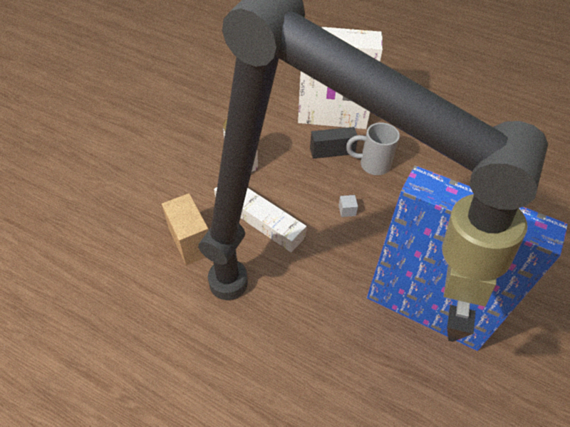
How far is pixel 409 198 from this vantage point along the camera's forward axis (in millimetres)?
625

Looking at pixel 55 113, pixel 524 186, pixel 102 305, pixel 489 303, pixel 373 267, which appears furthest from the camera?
pixel 55 113

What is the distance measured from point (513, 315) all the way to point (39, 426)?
2.578 ft

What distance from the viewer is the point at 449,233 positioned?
0.483m

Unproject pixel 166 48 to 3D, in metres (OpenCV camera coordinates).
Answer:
(-0.321, -0.449, 1.308)

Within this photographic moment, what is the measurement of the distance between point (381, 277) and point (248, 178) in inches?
12.30

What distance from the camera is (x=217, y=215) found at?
2.202ft

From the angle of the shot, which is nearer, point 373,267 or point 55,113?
point 373,267

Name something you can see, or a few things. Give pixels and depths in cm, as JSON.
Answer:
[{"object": "block", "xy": [331, 142], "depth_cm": 103.3}, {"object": "box", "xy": [185, 226], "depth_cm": 84.3}]

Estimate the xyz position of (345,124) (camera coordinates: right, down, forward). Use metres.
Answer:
(0.140, -0.207, 1.120)

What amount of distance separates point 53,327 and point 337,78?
2.194 ft

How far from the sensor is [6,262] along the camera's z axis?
88.9 centimetres

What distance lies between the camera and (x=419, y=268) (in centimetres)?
72.0

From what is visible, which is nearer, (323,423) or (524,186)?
(524,186)

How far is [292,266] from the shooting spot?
895 mm

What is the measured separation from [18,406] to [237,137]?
55.8 cm

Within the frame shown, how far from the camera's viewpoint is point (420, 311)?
80.1cm

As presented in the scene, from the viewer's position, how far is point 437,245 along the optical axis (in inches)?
26.12
